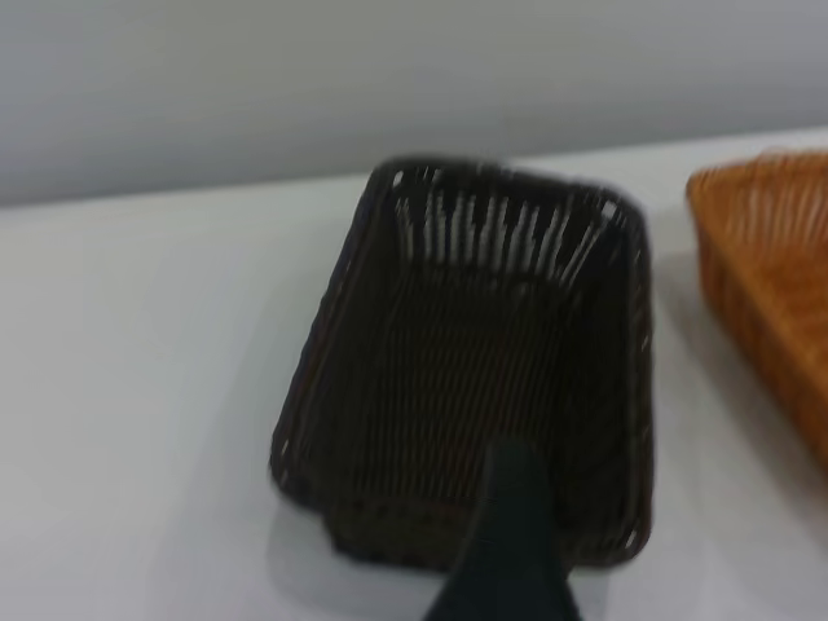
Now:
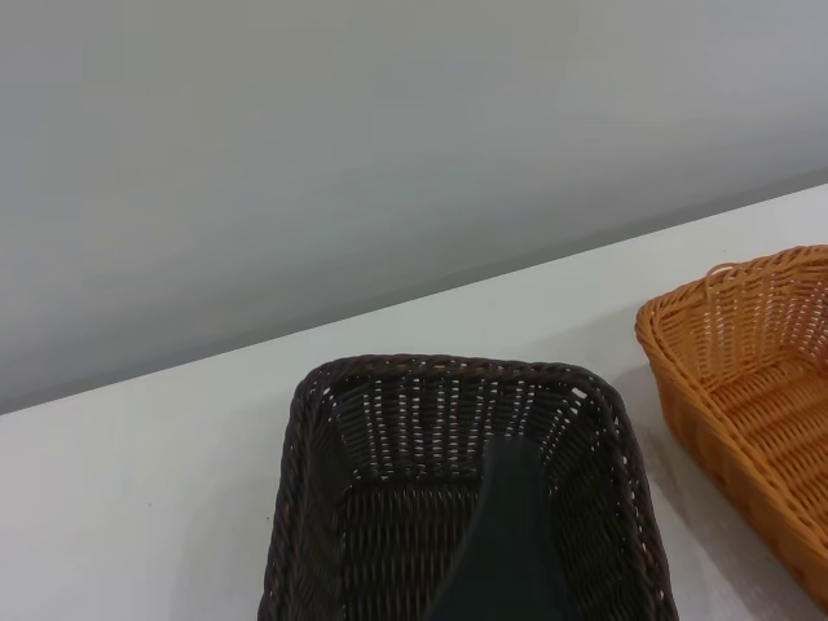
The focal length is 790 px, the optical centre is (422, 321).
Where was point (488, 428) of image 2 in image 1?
[529, 235]
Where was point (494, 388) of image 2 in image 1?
[538, 197]
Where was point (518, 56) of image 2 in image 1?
out of view
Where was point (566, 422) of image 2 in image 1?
[594, 238]
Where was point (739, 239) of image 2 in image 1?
out of view
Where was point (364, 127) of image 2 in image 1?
out of view
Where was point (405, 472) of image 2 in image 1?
[455, 269]
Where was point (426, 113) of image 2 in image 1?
out of view
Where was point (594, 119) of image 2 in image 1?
out of view
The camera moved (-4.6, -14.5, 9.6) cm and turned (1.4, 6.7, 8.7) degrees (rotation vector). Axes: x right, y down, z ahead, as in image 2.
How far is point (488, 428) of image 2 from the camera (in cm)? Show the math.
Match in image 1: (529, 235)
Lens distortion: small
Without the rotation = (529, 235) rotated by (-1.4, -6.7, -8.7) degrees = (424, 247)
Parallax in y = 247 - 428 = -181 px
Pixels from centre = 247 - 321 = -74 px
Depth = (focal length * move down - pixels from centre * move ahead) / parallax = (790 * (-14.5) - (-74) * 9.6) / (-181) = (-11455 - (-710.4)) / (-181) = -10744.6 / (-181) = 59.4 cm
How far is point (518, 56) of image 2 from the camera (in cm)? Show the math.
Match in image 1: out of view, so can't triangulate
Estimated depth: about 70.0 cm
